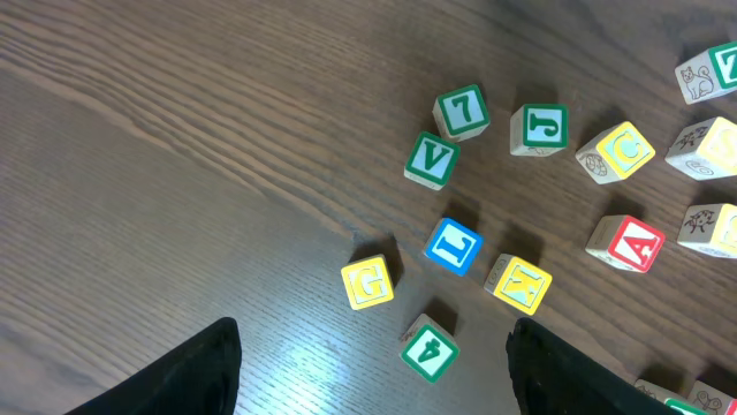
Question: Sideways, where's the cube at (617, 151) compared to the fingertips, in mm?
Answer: 167 mm to the right, more or less.

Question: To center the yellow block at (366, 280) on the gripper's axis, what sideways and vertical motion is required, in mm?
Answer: Go 2 mm to the left and 84 mm down.

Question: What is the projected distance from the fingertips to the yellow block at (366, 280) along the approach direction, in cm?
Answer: Around 13.7 cm forward.

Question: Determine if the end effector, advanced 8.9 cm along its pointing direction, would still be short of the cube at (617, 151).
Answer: Yes.

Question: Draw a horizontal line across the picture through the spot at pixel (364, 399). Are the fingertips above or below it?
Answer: The fingertips appear above the spot at pixel (364, 399) in the picture.

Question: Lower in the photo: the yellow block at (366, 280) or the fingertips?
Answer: In the photo, the fingertips appear lower than the yellow block at (366, 280).

